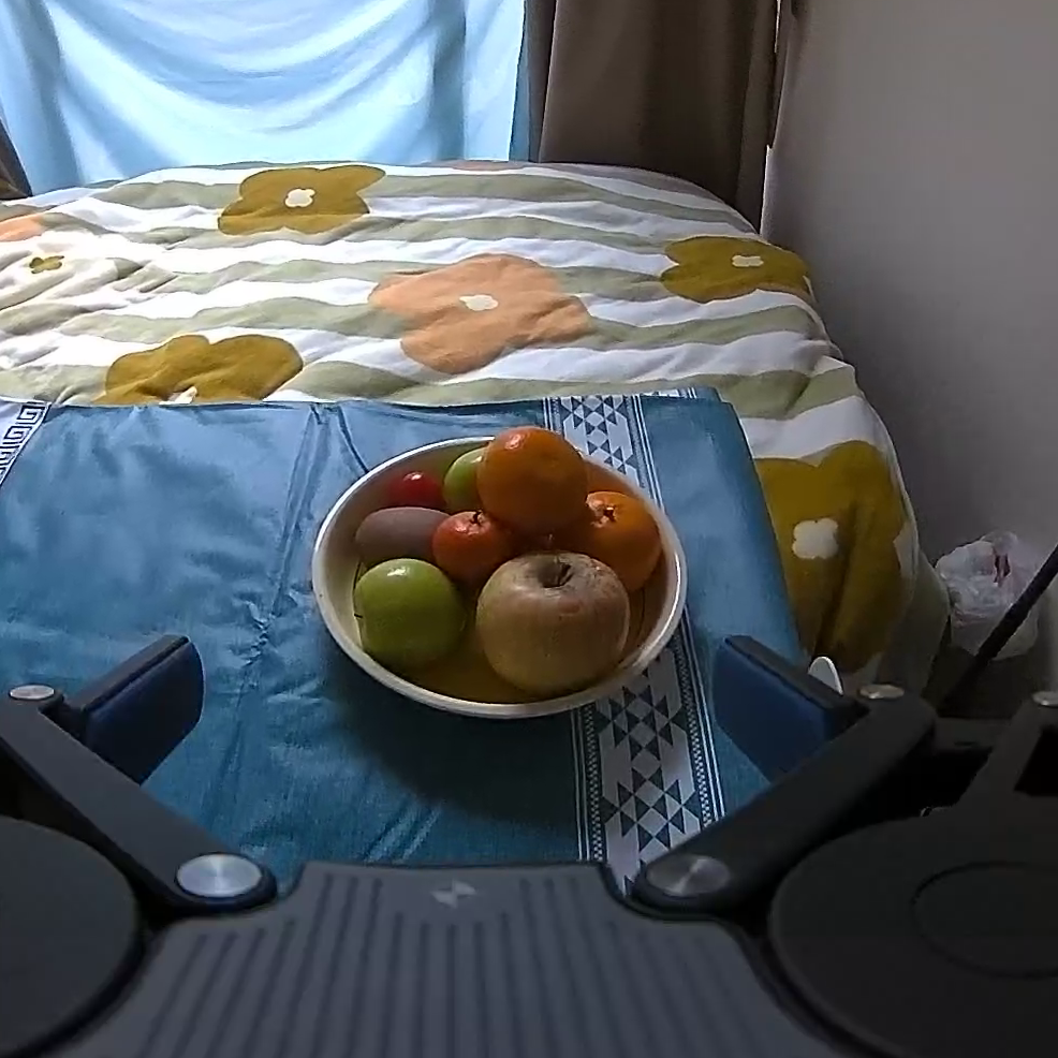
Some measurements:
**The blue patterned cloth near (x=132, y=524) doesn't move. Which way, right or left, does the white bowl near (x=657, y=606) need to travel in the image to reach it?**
left

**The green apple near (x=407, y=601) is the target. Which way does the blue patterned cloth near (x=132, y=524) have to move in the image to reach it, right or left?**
right

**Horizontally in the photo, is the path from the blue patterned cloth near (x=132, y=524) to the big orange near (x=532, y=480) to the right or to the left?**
right

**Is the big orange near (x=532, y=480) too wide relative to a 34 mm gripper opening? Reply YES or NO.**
YES

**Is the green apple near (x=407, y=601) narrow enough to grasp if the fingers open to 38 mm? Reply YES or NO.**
NO

